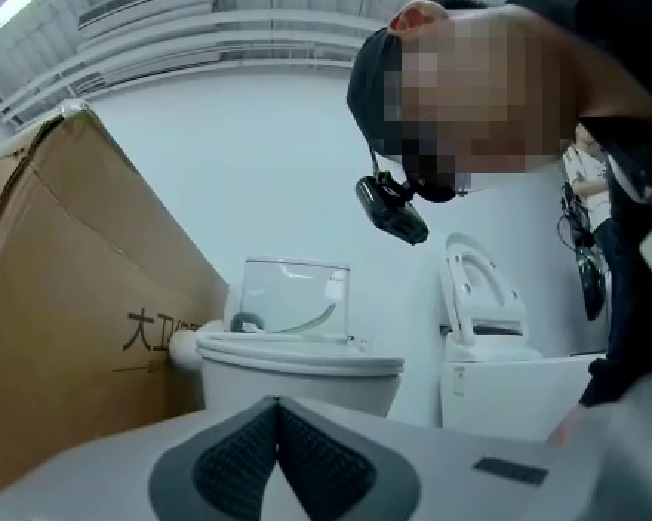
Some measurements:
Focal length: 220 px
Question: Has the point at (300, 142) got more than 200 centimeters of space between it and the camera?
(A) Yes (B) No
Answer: (B) No

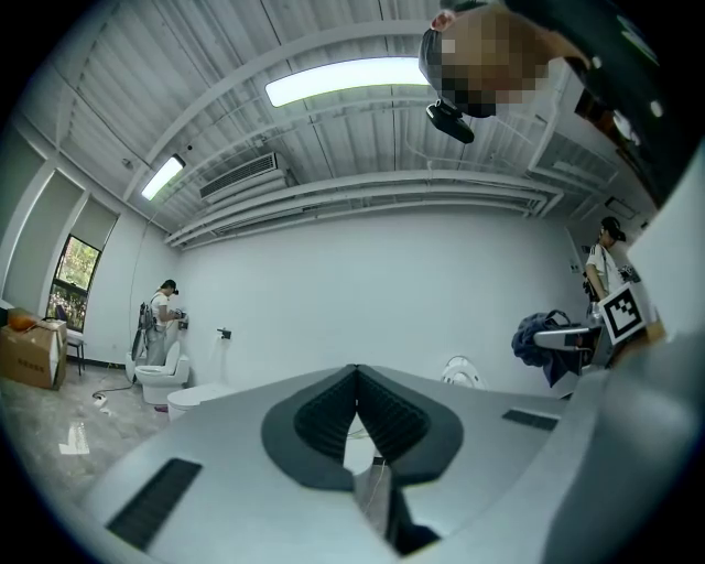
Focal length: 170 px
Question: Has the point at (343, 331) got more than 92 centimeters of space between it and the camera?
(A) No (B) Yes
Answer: (B) Yes

